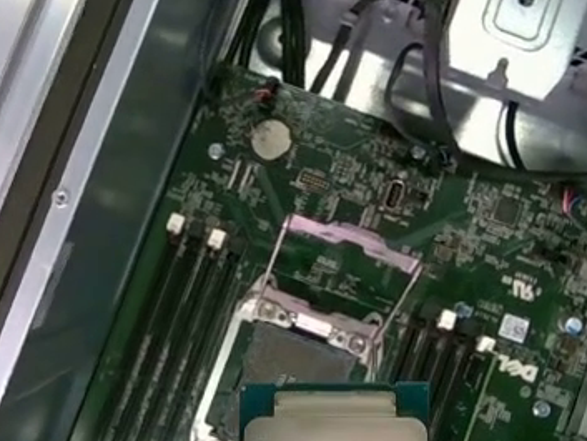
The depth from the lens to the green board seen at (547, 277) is 33 cm.
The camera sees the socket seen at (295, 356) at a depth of 32 cm.
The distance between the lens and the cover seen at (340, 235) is 33 cm.
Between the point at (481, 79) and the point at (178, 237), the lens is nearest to the point at (481, 79).
